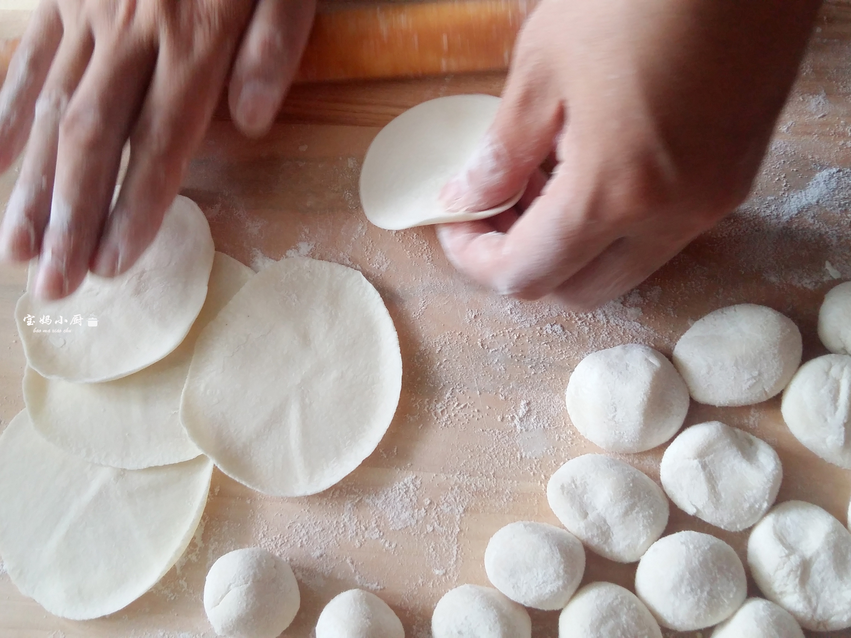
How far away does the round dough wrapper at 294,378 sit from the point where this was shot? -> 31.0cm
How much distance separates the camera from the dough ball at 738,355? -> 29.3cm
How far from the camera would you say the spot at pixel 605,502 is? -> 28.7cm
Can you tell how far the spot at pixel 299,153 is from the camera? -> 33.2cm
